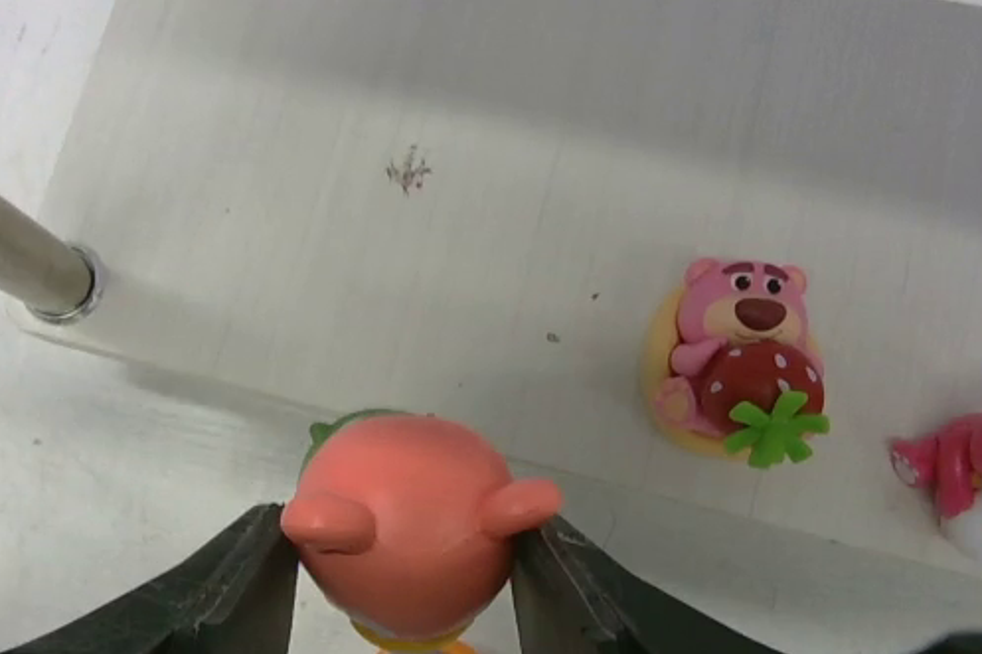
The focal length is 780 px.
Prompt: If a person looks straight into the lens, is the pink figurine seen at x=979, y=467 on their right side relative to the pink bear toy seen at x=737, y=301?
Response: no

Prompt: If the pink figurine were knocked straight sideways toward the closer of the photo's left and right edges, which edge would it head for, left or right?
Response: right

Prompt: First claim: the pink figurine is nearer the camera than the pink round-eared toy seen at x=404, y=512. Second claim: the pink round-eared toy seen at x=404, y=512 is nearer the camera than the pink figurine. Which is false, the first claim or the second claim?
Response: the first claim

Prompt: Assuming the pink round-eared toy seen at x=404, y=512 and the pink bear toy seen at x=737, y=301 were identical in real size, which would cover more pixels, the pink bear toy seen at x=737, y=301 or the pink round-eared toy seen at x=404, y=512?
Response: the pink round-eared toy

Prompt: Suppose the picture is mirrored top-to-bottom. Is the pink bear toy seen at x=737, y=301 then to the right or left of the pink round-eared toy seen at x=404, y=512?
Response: right

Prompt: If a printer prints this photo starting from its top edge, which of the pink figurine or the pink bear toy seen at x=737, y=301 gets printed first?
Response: the pink bear toy

